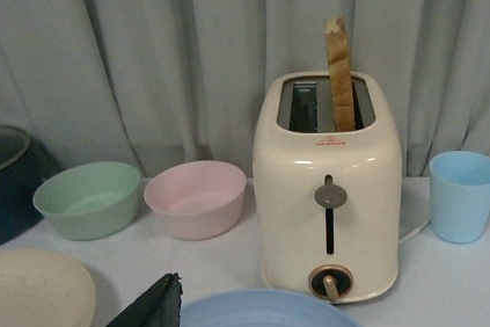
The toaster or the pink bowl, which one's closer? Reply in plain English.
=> The toaster, I think.
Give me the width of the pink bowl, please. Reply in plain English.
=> About 110 millimetres.
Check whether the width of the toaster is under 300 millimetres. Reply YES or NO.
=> YES
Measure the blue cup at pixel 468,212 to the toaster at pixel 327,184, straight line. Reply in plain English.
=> ~202 millimetres
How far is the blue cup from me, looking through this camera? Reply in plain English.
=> The depth is 477 millimetres.
